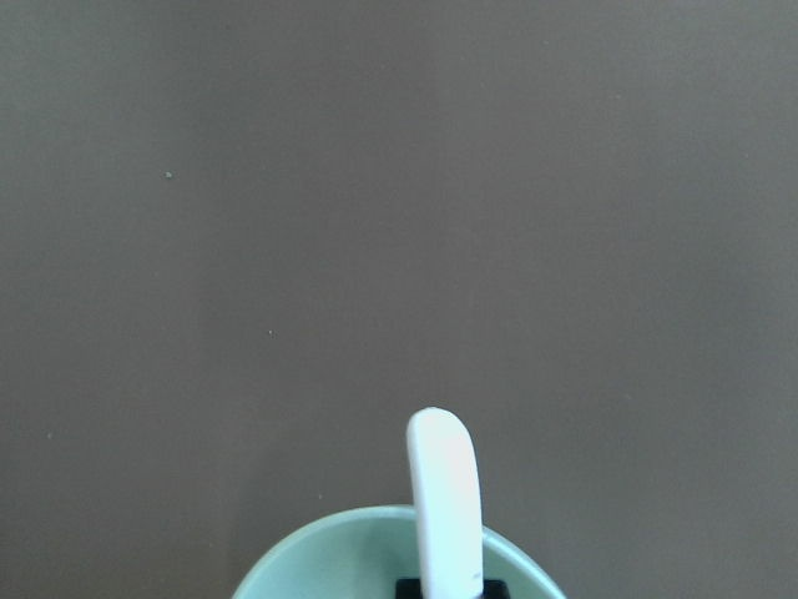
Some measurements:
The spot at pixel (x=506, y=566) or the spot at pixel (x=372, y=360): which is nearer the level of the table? spot at pixel (x=372, y=360)
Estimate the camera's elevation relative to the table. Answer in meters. 0.240
